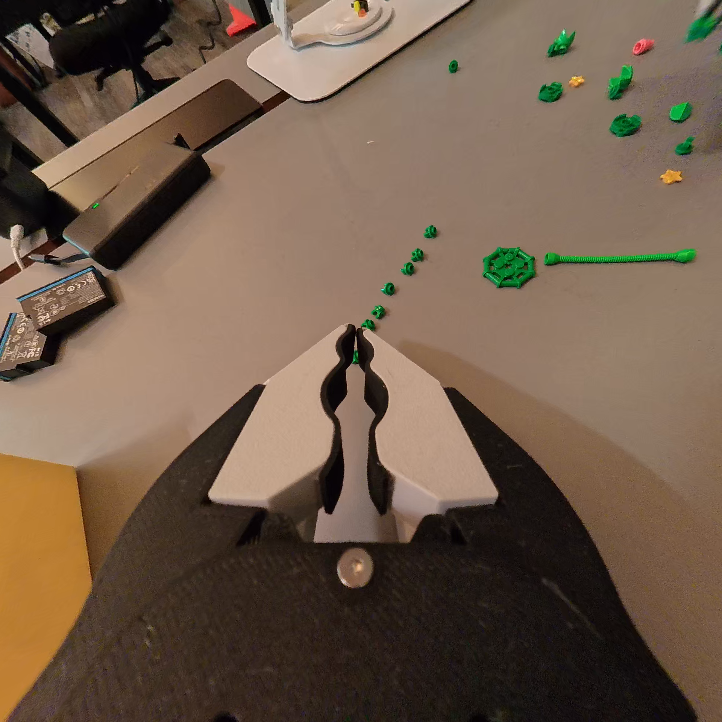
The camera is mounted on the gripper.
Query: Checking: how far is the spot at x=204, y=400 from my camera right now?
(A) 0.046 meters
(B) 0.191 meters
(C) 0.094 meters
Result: B
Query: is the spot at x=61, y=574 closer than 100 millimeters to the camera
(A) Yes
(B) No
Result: B
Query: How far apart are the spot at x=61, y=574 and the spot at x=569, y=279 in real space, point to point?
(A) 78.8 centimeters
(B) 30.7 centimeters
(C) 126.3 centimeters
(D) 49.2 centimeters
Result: B
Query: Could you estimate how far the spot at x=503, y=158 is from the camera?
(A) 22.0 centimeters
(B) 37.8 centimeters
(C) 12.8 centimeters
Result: A
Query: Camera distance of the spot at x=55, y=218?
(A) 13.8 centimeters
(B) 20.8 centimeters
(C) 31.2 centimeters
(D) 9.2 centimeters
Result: C
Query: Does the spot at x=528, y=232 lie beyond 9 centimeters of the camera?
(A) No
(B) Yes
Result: B
